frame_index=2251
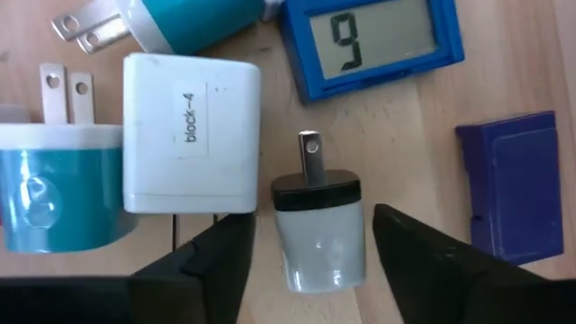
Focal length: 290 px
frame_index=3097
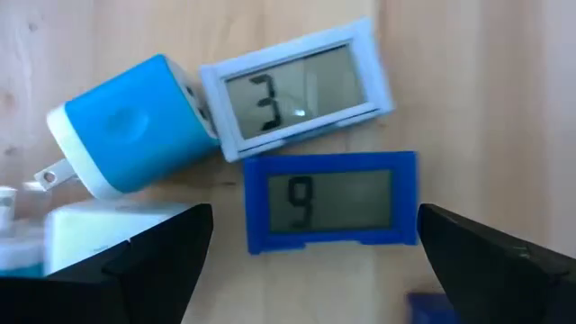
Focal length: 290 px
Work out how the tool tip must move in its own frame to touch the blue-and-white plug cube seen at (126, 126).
5.7 cm to the left, 3.7 cm up, 1.5 cm back

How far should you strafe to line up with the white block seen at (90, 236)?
7.1 cm to the left

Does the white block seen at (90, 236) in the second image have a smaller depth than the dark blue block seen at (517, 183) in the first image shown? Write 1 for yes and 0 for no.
1

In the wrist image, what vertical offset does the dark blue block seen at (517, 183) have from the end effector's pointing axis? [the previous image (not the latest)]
0.7 cm up

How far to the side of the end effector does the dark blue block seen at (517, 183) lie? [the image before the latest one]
8.3 cm to the right

